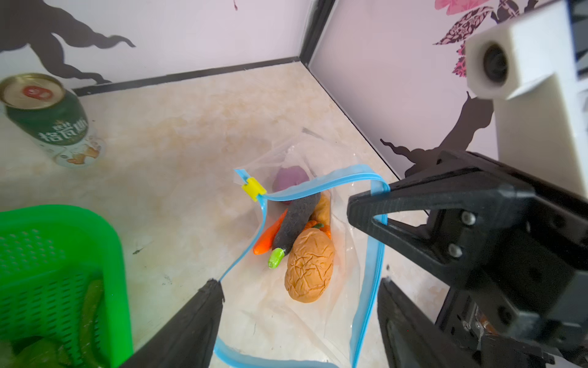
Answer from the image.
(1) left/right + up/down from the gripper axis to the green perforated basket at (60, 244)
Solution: The sideways and vertical offset from the gripper's axis to the green perforated basket at (60, 244) is 26.7cm to the left and 8.3cm down.
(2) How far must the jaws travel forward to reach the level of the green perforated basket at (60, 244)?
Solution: Moving straight along its axis, the tool tip reaches the level of the green perforated basket at (60, 244) after 11.7cm.
